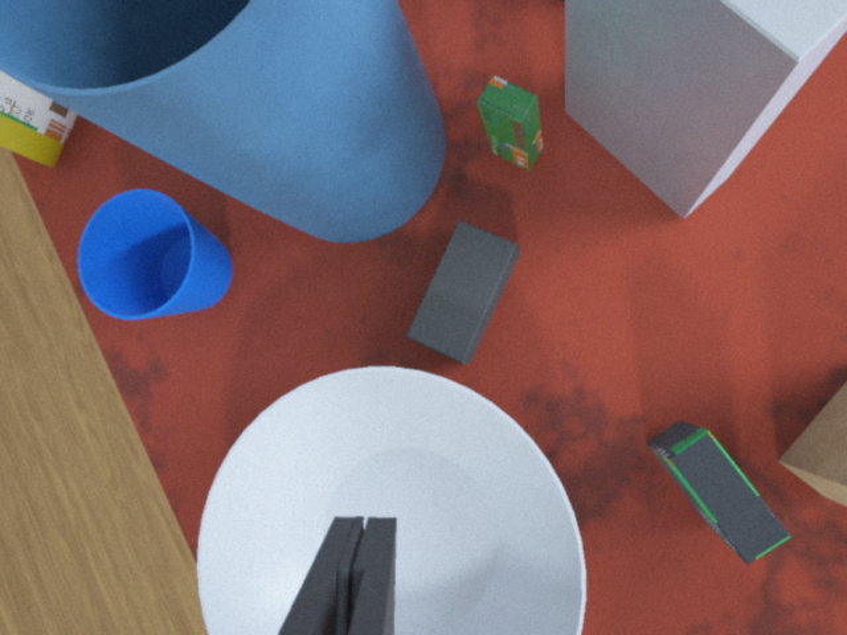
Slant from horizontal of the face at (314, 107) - 90°
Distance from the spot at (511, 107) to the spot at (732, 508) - 0.175 m
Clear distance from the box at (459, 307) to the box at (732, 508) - 0.090 m
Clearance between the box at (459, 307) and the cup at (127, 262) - 0.103 m
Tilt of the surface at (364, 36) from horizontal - 90°
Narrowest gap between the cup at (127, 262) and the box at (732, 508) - 0.220 m
